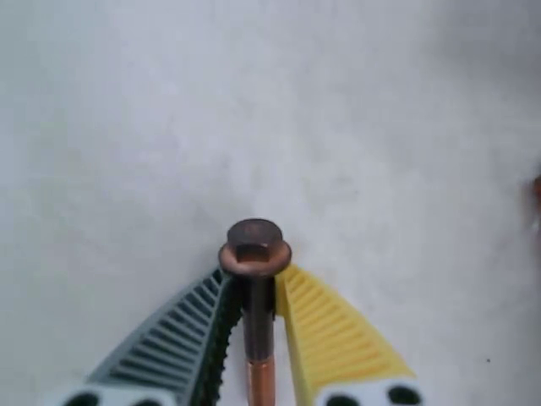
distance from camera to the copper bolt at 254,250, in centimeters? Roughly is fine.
11 centimeters.
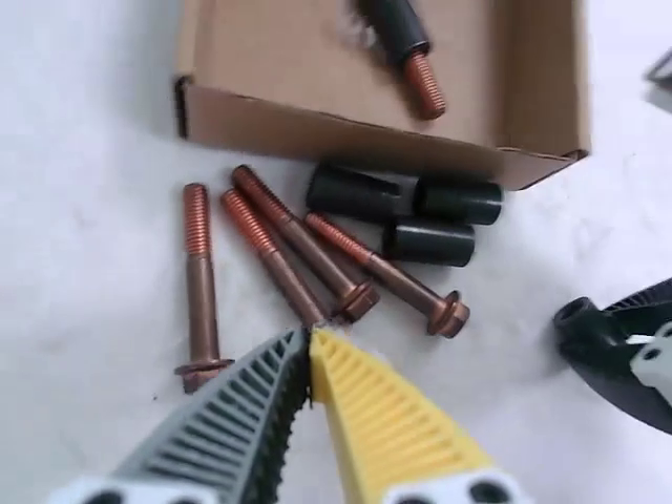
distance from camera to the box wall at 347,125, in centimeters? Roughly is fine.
17 centimeters.
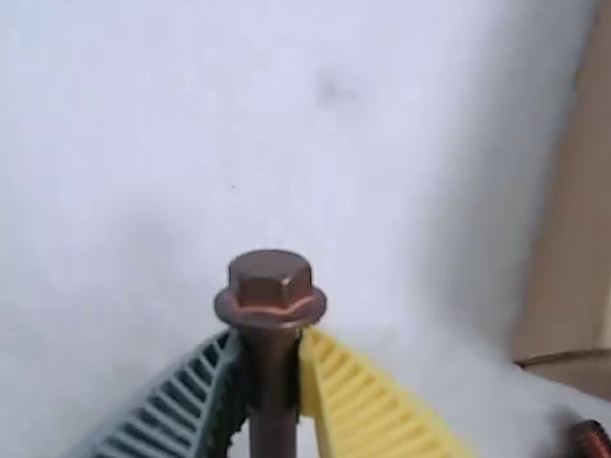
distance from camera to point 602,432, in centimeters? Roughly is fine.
15 centimeters.
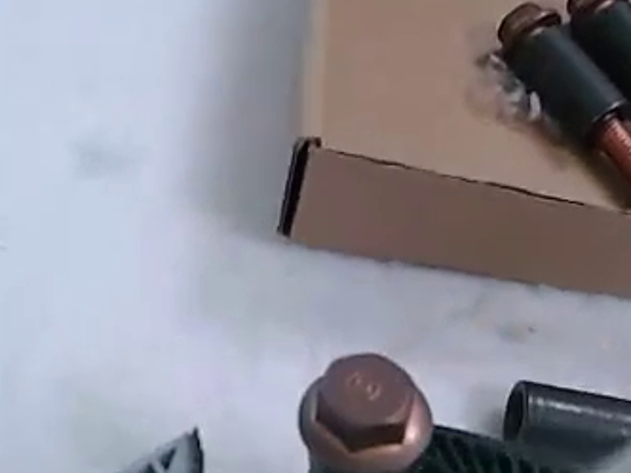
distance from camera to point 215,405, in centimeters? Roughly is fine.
21 centimeters.
